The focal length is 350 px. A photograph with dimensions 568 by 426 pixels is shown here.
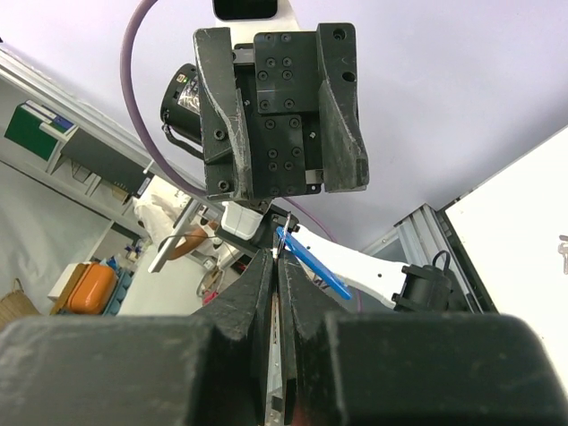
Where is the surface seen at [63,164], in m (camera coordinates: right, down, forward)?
(-1.700, -0.376, 2.682)

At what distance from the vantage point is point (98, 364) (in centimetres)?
3.1

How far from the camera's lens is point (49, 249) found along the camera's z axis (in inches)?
100.30

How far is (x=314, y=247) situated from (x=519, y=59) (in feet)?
1.567

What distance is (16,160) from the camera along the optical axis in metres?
2.687

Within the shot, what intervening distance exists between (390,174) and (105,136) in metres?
0.587

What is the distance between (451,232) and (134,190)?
74.3 centimetres

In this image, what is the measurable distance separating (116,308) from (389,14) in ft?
7.961

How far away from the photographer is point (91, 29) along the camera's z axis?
1.941ft

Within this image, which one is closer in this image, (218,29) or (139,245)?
(218,29)

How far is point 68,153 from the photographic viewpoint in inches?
32.94

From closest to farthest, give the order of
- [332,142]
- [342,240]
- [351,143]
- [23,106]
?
1. [351,143]
2. [332,142]
3. [342,240]
4. [23,106]

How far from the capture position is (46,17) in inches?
23.01

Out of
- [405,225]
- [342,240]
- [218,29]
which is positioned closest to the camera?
[218,29]

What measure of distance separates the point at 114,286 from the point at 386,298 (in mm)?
2343

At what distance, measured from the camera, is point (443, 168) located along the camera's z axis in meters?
0.741

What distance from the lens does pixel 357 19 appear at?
1.861 ft

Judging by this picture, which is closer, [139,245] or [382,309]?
[382,309]

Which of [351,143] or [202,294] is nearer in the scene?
[351,143]

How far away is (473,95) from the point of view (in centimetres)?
64.1

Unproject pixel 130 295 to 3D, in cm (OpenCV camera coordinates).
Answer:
(-108.9, 58.7, 248.2)

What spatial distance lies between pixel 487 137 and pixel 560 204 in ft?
0.626

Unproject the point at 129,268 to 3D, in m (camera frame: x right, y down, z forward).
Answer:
(-1.200, 0.435, 2.722)
